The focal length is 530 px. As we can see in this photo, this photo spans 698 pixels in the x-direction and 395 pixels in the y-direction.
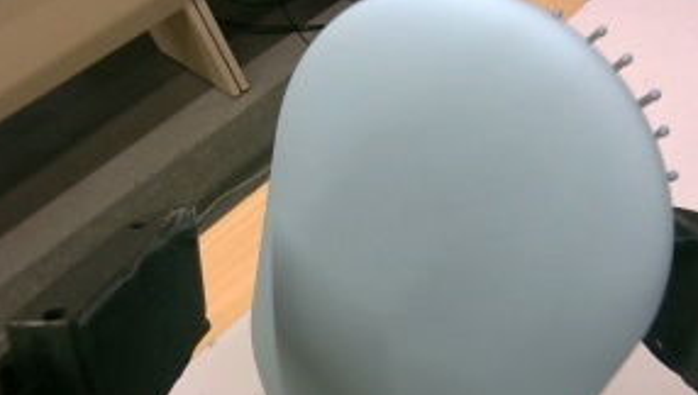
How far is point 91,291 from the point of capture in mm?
70

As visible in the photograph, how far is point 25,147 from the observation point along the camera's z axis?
72.74 inches

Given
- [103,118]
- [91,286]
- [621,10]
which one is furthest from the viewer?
[103,118]

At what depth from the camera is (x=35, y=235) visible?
1.508m

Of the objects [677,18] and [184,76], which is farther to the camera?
[184,76]

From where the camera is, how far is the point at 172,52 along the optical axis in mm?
1936

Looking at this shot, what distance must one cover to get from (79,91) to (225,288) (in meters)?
1.976

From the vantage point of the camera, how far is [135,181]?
155.3 cm

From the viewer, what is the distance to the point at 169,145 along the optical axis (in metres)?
1.635

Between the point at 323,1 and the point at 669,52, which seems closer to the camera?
the point at 669,52

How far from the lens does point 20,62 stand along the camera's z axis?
130.7 cm

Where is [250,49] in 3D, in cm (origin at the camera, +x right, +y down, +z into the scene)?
(-34.7, -52.3, 189.2)

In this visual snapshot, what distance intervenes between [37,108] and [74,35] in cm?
82.1

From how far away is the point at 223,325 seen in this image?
1.045ft

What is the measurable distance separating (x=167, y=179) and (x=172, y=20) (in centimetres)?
51.7

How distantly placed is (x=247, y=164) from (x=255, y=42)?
0.650m

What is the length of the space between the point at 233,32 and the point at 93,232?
94.3cm

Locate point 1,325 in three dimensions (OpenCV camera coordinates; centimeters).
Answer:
(-82.7, 30.5, 130.4)

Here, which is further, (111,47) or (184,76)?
(184,76)

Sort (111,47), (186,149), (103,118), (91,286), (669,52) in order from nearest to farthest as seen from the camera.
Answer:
(91,286) → (669,52) → (111,47) → (186,149) → (103,118)

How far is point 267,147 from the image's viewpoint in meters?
1.494

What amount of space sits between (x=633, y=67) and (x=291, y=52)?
156.1 cm

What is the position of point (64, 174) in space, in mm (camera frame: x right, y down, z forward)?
(-874, -72, 1677)
